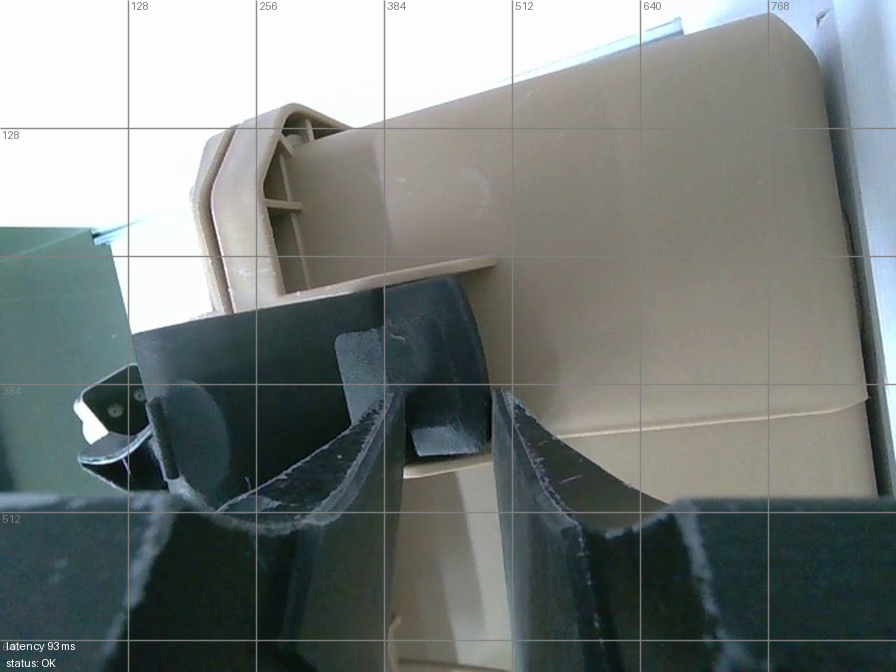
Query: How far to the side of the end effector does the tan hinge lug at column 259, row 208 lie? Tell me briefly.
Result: Roughly 0.057 meters left for the tan hinge lug at column 259, row 208.
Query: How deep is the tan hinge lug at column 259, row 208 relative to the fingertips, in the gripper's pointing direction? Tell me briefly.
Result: 0.052 meters ahead.
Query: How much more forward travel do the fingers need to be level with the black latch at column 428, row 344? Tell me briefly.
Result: 0.010 meters forward.
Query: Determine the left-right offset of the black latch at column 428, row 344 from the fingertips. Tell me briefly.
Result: Should be 0.006 meters left.
